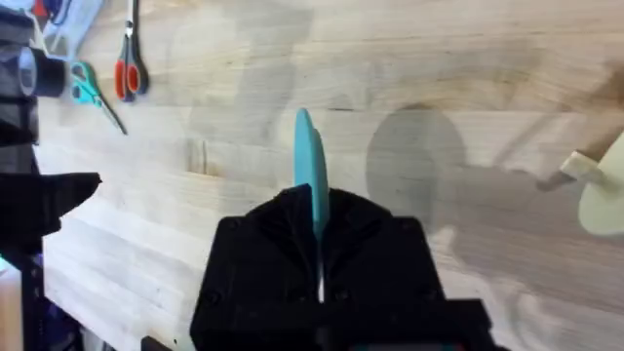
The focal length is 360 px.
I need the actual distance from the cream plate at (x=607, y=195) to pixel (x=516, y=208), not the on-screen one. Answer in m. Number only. 0.057
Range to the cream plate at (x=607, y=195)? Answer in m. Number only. 0.243
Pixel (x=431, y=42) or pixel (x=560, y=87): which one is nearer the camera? pixel (x=560, y=87)
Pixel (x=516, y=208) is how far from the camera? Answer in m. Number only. 0.277
